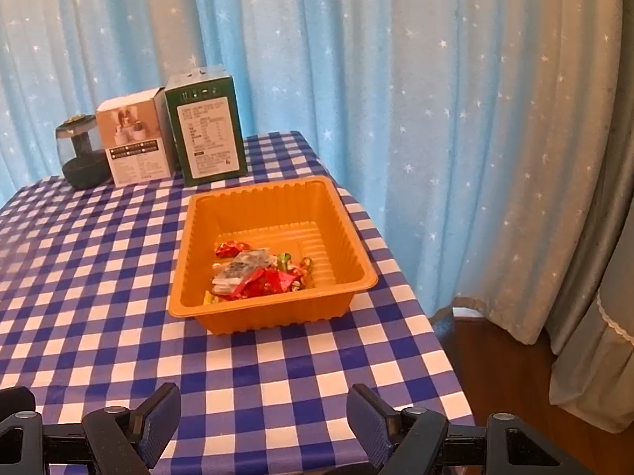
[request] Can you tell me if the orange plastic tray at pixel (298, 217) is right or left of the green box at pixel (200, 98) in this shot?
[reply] right
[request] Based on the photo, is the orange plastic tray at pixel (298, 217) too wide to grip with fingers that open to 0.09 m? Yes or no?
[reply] yes
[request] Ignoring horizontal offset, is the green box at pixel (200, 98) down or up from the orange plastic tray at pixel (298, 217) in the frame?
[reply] up
